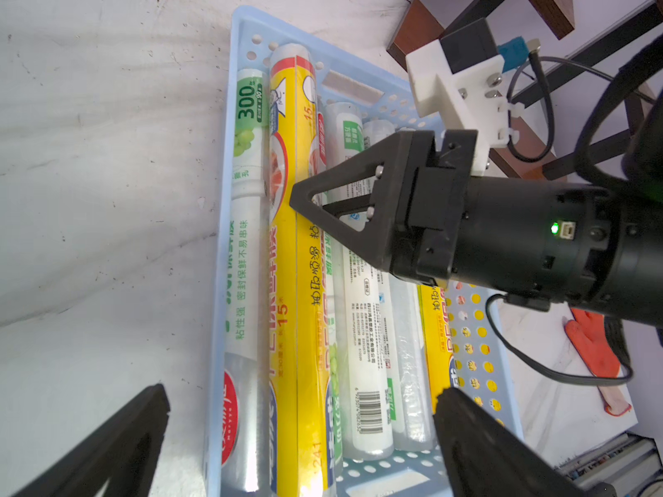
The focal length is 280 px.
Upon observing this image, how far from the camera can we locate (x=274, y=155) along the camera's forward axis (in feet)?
0.685

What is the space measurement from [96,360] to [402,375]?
0.774 feet

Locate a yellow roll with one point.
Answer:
(293, 301)

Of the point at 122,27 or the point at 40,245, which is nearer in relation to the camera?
the point at 40,245

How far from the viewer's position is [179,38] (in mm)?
262

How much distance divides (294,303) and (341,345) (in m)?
0.077

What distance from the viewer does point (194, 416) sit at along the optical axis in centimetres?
19.8

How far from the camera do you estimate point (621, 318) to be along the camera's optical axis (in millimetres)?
136

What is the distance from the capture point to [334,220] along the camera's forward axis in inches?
6.60

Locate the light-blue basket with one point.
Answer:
[221, 258]

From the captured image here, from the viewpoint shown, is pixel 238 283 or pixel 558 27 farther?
pixel 558 27

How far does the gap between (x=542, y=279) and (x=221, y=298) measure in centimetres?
16.0

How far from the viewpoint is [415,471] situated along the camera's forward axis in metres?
0.223

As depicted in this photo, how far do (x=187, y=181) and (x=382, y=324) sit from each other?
0.214 metres

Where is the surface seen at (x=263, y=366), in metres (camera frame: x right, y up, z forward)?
(-0.046, -0.073, 0.183)

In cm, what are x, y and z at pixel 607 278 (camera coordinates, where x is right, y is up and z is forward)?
(11.4, -1.1, 12.8)

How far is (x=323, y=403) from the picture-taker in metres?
0.169

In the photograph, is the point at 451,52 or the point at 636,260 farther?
the point at 451,52

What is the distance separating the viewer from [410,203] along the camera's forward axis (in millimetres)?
145
